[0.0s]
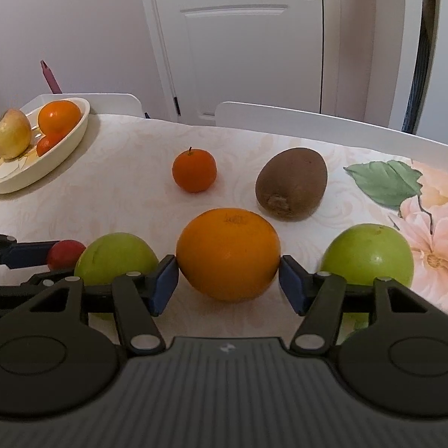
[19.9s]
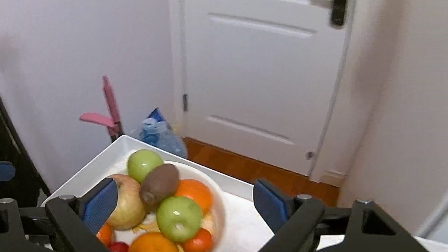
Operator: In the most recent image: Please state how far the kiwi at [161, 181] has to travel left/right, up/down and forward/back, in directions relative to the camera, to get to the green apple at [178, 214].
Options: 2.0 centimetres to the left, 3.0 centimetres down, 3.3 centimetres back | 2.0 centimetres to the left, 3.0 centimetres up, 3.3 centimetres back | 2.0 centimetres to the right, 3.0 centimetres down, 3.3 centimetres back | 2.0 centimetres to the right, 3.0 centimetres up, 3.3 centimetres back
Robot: 2.0 centimetres to the right, 3.0 centimetres down, 3.3 centimetres back
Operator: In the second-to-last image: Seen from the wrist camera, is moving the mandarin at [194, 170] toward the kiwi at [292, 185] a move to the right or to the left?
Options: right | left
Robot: right
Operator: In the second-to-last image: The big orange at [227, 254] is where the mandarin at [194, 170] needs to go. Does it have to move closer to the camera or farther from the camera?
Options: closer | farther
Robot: closer
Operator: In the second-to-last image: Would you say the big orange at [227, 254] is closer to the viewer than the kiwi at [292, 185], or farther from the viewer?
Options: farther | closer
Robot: closer
